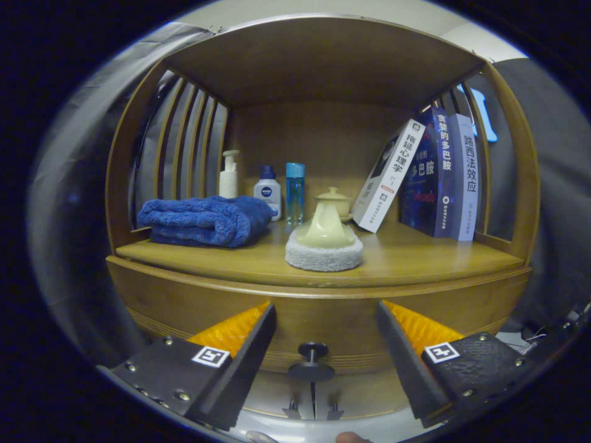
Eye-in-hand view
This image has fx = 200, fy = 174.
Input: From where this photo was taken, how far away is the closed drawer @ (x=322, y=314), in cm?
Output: 13.6 cm
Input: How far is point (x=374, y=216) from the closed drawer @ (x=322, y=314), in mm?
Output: 227 mm
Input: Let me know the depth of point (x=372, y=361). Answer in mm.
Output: 132 mm
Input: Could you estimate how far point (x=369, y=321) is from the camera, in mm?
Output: 131 mm
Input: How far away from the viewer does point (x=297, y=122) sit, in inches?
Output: 18.5 in
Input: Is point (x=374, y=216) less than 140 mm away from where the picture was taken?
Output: no
